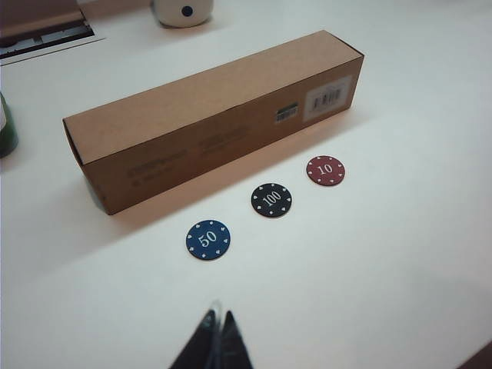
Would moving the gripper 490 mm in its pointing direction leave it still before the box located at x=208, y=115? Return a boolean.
false
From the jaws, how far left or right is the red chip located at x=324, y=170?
right by 80 mm
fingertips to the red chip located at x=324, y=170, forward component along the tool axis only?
roughly 251 mm
